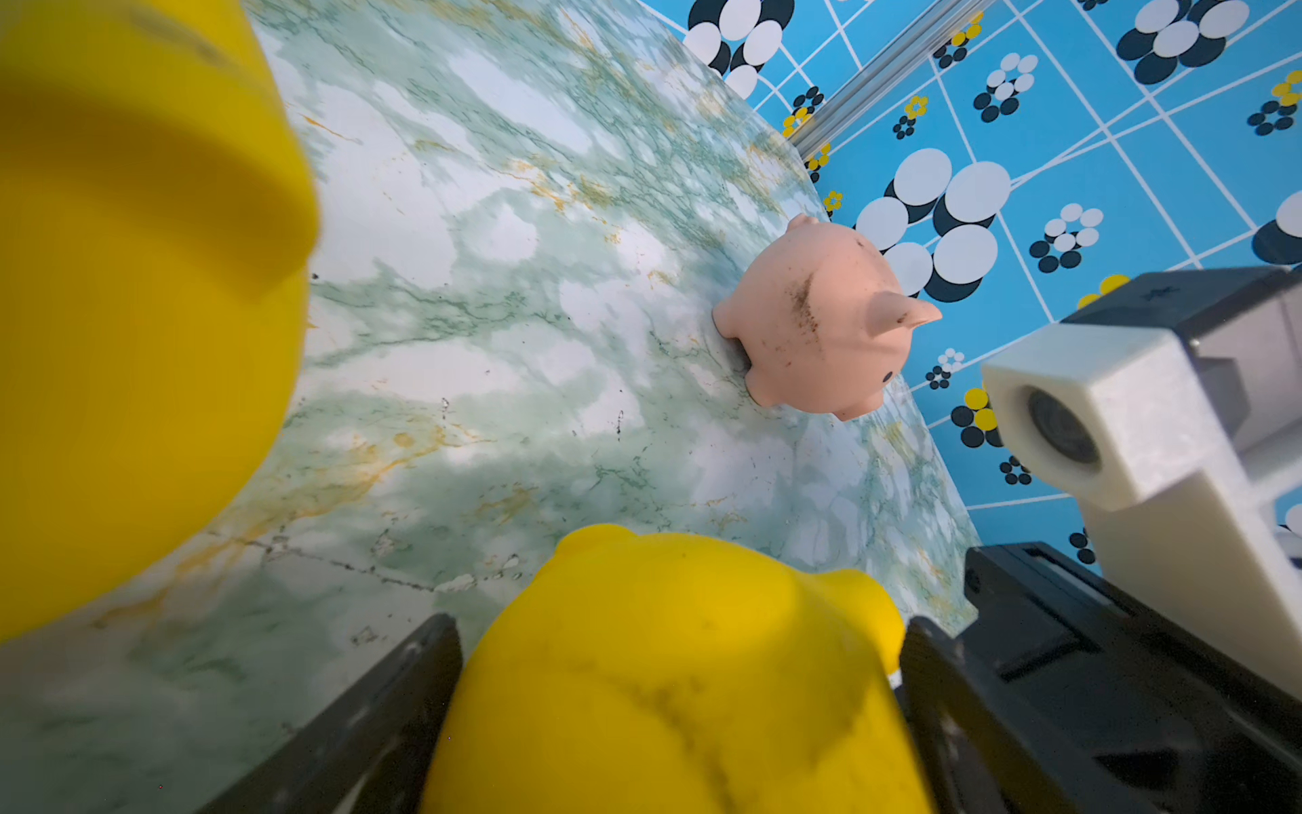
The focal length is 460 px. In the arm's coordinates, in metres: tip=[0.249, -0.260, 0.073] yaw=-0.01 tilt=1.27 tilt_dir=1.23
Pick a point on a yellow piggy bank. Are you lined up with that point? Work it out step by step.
Yellow piggy bank: at (675, 680)
Going straight down, the gripper lands at: (672, 641)
Gap right in the image ≈ -0.015 m
Gap up in the image ≈ -0.009 m
Image right, in the arm's axes = (cos(yaw), sin(yaw)) = (cos(-0.01), sin(-0.01)) = (1.000, -0.010)
Image up, in the arm's axes = (-sin(yaw), cos(yaw)) = (0.010, 1.000)
Move = gap right · image right + gap up · image up = -0.015 · (1.000, -0.010) + (-0.009) · (0.010, 1.000) = (-0.015, -0.009) m
Goal = tip + move = (0.249, -0.260) + (-0.015, -0.009) = (0.234, -0.269) m
Length of the move = √((-0.015)² + (-0.009)²) = 0.017 m
Lined up (within 0.02 m)? 0.017 < 0.02, so yes
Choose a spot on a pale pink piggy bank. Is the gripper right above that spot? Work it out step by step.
Pale pink piggy bank: at (820, 315)
Going straight down, the gripper lands at: (672, 641)
Gap right in the image ≈ 0.115 m
Gap up in the image ≈ 0.170 m
Image right, in the arm's axes = (cos(yaw), sin(yaw)) = (cos(-0.01), sin(-0.01)) = (1.000, -0.010)
Image up, in the arm's axes = (-sin(yaw), cos(yaw)) = (0.010, 1.000)
Move = gap right · image right + gap up · image up = 0.115 · (1.000, -0.010) + 0.170 · (0.010, 1.000) = (0.117, 0.169) m
Goal = tip + move = (0.249, -0.260) + (0.117, 0.169) = (0.366, -0.091) m
Length of the move = √(0.117² + 0.169²) = 0.206 m
Lined up (within 0.02 m)? 0.206 ≥ 0.02, so no
